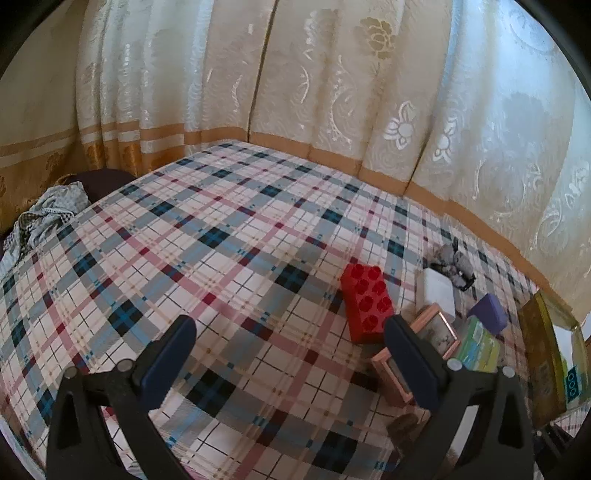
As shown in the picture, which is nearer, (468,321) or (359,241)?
(468,321)

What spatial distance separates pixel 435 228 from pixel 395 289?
0.598 ft

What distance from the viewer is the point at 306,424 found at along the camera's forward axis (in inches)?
4.05

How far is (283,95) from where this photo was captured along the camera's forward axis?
1.070ft

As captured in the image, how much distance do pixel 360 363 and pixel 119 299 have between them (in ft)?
0.60

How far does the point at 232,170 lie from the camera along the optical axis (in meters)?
0.31

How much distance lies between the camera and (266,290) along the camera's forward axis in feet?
0.56

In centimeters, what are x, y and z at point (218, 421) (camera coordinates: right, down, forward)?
(-3.9, 9.4, 9.6)

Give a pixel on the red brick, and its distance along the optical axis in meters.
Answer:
(366, 301), 0.157 meters

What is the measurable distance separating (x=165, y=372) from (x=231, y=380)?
2.27 inches

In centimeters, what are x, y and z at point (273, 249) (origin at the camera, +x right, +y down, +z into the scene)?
(-1.4, -0.3, 20.4)

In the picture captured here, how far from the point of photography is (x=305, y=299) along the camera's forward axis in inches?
6.72

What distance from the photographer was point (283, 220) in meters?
0.24

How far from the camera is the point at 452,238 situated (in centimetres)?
29.1

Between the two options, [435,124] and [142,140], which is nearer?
[435,124]

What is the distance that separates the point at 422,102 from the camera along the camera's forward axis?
0.23 m

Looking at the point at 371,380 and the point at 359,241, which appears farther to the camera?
the point at 359,241

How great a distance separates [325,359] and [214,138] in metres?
0.46
